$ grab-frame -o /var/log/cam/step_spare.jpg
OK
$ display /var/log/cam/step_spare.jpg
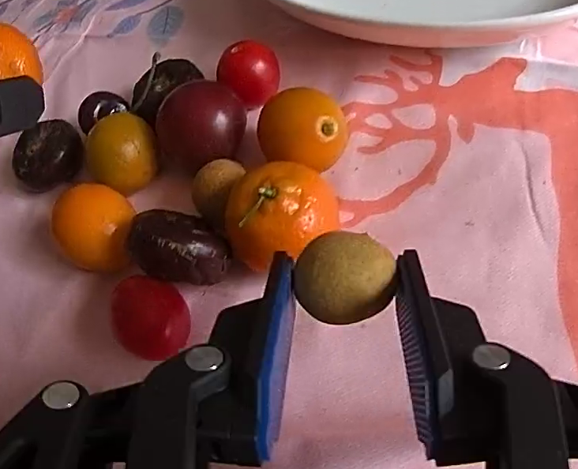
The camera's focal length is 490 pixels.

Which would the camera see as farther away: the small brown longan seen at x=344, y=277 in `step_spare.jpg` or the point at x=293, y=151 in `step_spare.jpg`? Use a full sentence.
Looking at the small brown longan seen at x=344, y=277 in `step_spare.jpg` and the point at x=293, y=151 in `step_spare.jpg`, the one further back is the point at x=293, y=151 in `step_spare.jpg`.
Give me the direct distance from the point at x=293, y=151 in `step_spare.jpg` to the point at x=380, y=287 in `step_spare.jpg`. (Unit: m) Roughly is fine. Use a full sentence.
Between the point at x=293, y=151 in `step_spare.jpg` and the point at x=380, y=287 in `step_spare.jpg`, the distance is 0.09 metres.
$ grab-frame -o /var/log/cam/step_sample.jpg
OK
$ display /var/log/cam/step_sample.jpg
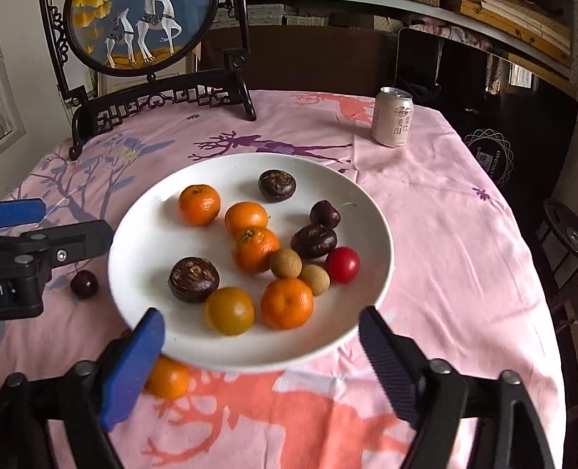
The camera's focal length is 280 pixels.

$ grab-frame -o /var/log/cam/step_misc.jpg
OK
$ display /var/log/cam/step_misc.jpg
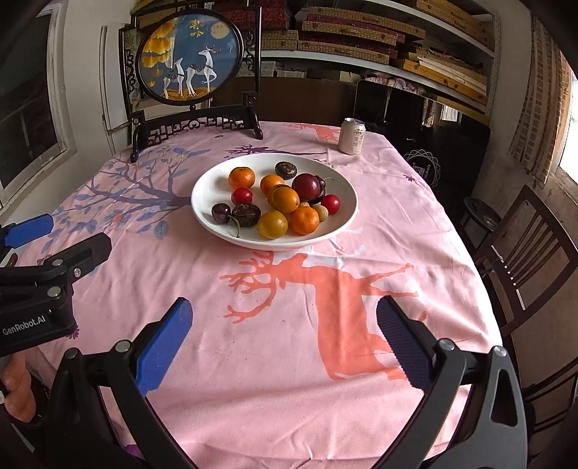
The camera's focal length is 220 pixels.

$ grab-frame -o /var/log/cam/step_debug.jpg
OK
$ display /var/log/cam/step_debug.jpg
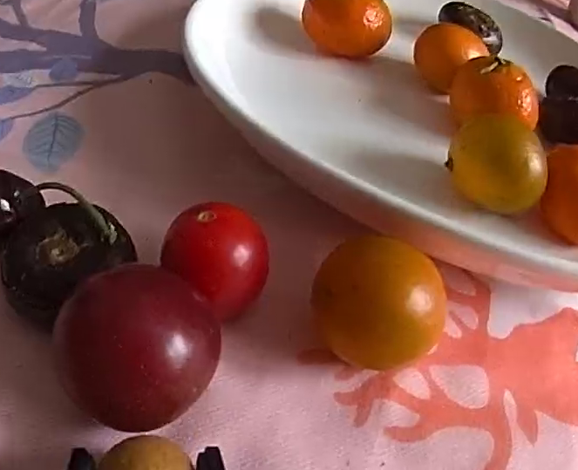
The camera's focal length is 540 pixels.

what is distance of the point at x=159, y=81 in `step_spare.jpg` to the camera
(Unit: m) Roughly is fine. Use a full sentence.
The z-distance from the camera to the point at x=159, y=81 in `step_spare.jpg` is 0.23 metres.
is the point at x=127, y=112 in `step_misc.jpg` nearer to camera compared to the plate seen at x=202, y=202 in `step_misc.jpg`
Nope.
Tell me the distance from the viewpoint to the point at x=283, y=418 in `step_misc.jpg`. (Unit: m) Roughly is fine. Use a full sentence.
From the lens, the point at x=283, y=418 in `step_misc.jpg` is about 0.14 metres away.
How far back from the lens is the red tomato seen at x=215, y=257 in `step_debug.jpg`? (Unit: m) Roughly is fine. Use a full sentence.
The depth at the red tomato seen at x=215, y=257 in `step_debug.jpg` is 0.14 metres.
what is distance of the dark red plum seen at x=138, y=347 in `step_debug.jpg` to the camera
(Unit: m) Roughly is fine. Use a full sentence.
From the lens, the dark red plum seen at x=138, y=347 in `step_debug.jpg` is about 0.11 metres away.
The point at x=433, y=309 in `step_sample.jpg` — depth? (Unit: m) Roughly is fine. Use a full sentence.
Relative to the camera, the point at x=433, y=309 in `step_sample.jpg` sits at a depth of 0.22 metres.
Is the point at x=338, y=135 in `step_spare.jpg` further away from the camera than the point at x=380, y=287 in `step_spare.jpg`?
Yep.
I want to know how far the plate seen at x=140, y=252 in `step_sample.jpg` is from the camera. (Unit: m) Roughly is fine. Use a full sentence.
The plate seen at x=140, y=252 in `step_sample.jpg` appears at a camera distance of 0.24 metres.
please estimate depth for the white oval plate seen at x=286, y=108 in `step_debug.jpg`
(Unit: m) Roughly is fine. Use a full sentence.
From the lens, the white oval plate seen at x=286, y=108 in `step_debug.jpg` is about 0.22 metres away.
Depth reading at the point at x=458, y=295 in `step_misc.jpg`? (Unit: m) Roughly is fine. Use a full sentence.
From the look of it, the point at x=458, y=295 in `step_misc.jpg` is 0.23 metres from the camera.
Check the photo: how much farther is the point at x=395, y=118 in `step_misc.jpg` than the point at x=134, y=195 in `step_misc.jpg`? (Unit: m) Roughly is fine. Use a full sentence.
Relative to the camera, the point at x=395, y=118 in `step_misc.jpg` is deeper than the point at x=134, y=195 in `step_misc.jpg` by 0.65 metres.
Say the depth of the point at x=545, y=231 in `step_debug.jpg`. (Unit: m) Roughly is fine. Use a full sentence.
The range from the camera to the point at x=545, y=231 in `step_debug.jpg` is 0.19 metres.
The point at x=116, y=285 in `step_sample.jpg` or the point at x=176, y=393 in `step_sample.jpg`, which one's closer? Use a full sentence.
The nearer to the camera, of the point at x=176, y=393 in `step_sample.jpg` and the point at x=116, y=285 in `step_sample.jpg`, is the point at x=176, y=393 in `step_sample.jpg`.
